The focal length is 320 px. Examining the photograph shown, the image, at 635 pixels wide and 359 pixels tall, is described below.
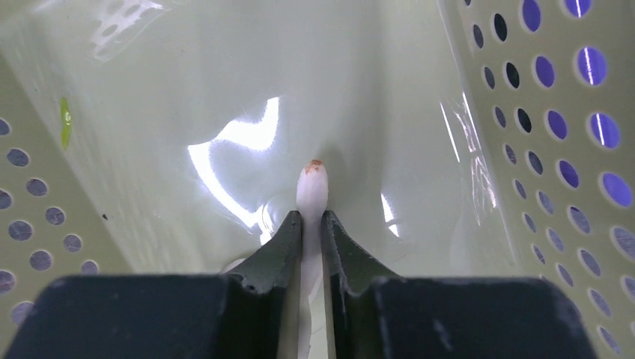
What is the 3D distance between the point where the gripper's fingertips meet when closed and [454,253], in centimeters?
7.2

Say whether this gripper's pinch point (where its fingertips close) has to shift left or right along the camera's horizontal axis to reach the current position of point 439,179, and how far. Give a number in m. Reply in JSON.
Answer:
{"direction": "right", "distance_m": 0.058}

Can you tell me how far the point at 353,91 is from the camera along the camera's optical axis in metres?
0.141

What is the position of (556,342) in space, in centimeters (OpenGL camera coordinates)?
(2.3, -1.5, -3.0)

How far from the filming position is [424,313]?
32mm

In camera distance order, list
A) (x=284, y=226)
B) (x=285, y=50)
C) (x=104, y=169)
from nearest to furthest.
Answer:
1. (x=284, y=226)
2. (x=285, y=50)
3. (x=104, y=169)

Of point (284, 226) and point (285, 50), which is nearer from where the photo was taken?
point (284, 226)

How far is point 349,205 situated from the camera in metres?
0.156

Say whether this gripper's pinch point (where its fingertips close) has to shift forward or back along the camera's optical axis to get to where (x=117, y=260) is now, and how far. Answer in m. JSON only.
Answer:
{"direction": "forward", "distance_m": 0.023}

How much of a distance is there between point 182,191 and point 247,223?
0.120ft

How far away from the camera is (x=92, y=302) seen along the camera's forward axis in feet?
0.106

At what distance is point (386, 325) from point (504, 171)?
13.3 centimetres

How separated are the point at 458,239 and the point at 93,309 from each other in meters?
0.153

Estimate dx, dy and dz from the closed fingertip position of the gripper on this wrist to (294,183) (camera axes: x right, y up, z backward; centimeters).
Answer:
(-0.9, 1.5, -0.7)

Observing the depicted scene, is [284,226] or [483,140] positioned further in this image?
[483,140]

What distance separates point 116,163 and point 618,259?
0.208 meters

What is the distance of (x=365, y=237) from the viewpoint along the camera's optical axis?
160 millimetres

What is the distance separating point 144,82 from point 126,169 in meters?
0.045

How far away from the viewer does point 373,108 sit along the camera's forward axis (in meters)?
0.143

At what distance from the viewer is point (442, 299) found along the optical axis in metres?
0.032

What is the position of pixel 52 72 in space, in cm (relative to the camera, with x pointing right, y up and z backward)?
(-12.6, 5.2, -15.3)

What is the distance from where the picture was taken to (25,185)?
14.4cm

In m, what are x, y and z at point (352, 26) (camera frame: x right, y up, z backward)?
(0.015, 0.064, -0.134)

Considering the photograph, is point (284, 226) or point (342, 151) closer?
point (284, 226)

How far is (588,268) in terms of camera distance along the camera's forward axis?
0.113 metres

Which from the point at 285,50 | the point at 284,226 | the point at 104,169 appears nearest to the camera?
the point at 284,226

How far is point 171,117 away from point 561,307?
0.523 ft
